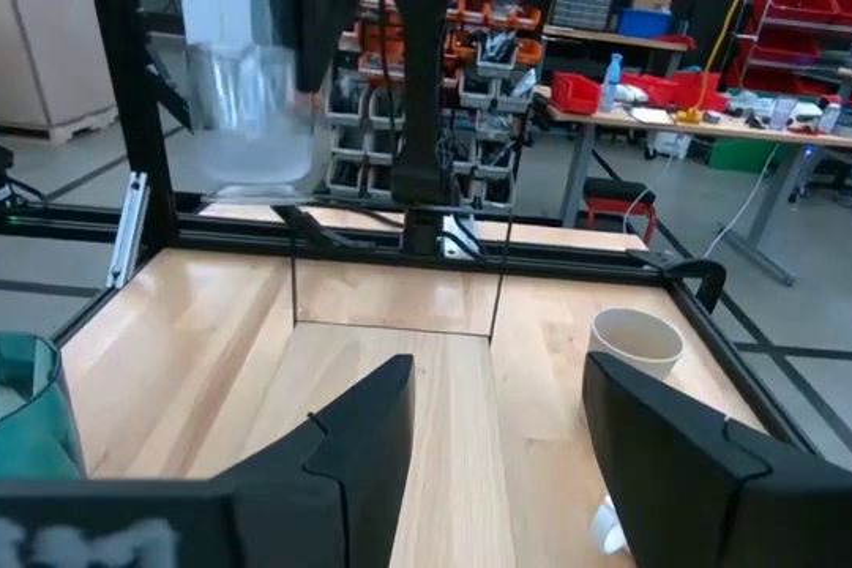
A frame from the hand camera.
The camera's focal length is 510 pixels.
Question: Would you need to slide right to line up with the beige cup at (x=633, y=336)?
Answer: Yes

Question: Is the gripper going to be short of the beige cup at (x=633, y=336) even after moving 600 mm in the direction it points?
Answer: No

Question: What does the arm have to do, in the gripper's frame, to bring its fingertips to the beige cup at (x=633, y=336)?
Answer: Right: 161 mm, then down: 156 mm, then forward: 333 mm

